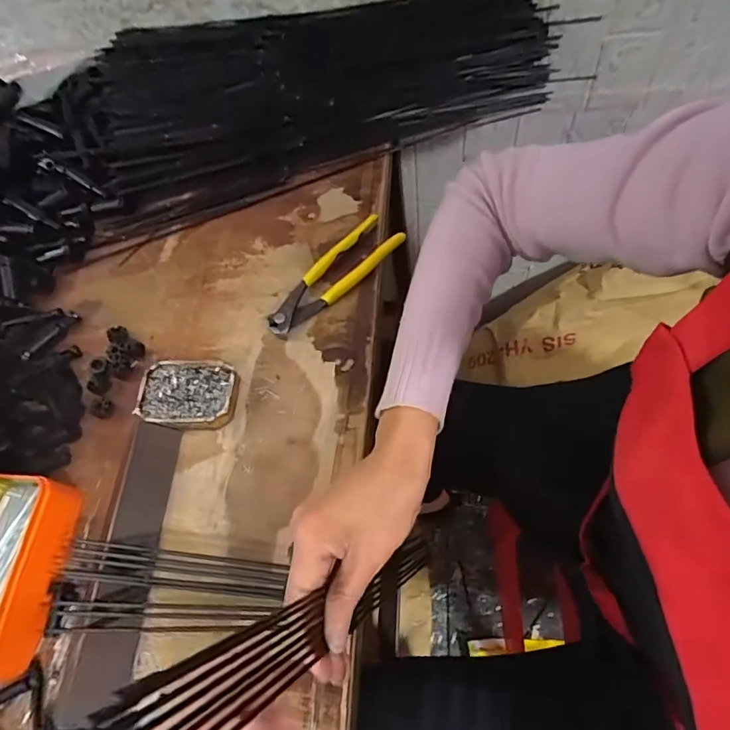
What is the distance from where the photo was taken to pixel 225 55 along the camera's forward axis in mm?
551

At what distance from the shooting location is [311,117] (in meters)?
0.561

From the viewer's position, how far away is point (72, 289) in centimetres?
53.1

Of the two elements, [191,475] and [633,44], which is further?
[633,44]

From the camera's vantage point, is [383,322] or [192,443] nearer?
[192,443]

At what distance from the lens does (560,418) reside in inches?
21.67

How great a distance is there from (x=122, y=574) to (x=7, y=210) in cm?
42.6

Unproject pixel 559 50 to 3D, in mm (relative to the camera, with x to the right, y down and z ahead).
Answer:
(240, -389, 598)

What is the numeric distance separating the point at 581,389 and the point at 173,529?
1.440 feet

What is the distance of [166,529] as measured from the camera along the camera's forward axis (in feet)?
1.334

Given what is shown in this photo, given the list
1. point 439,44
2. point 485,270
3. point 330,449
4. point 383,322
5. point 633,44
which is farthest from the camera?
point 383,322

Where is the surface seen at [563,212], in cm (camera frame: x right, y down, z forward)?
(14.5, -11.1, 35.4)

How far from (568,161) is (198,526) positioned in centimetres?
40.6

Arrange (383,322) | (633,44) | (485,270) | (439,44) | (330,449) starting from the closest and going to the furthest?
(485,270) → (330,449) → (439,44) → (633,44) → (383,322)

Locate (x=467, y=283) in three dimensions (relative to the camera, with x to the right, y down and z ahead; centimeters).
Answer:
(8.0, -6.4, 38.0)

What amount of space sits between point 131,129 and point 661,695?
2.508 ft

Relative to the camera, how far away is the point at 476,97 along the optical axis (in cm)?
57.5

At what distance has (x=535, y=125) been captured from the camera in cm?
70.1

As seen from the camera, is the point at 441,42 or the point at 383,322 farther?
the point at 383,322

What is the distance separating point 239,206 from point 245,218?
25mm

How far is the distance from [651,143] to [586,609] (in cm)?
40.3

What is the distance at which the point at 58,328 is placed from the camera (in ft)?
1.622

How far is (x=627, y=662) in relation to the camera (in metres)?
0.423
